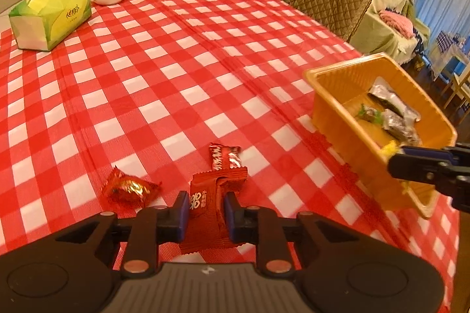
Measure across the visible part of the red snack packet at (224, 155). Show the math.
Real size ≈ 2.9 cm
Opposite edges: (211, 156), (239, 155)
Size in pixels = √((239 - 211)² + (156 - 155)²) = 28 px
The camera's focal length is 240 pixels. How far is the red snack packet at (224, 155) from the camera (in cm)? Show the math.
Distance from the camera = focal length · real size / size in pixels = 240 · 2.9 / 28 = 24.9 cm
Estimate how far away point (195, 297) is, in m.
0.049
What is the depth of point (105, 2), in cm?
43.8
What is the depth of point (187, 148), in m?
0.252
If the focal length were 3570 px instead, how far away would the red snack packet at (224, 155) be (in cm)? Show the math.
Distance from the camera = focal length · real size / size in pixels = 3570 · 2.9 / 28 = 369.8 cm
